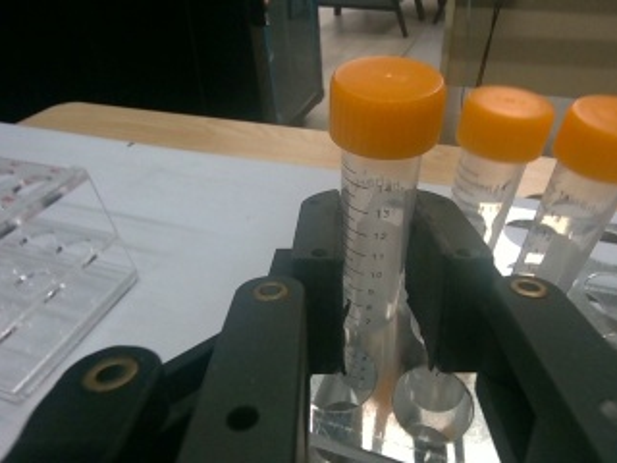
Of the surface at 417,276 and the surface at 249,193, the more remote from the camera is the surface at 249,193.
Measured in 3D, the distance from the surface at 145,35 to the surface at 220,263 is 122 centimetres.
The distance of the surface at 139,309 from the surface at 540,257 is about 20 centimetres.
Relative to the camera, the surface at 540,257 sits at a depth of 10 centimetres.
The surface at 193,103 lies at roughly 134 centimetres from the camera.
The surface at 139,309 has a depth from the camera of 23 centimetres.
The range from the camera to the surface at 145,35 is 124 centimetres.
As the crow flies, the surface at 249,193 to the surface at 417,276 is 23 centimetres.
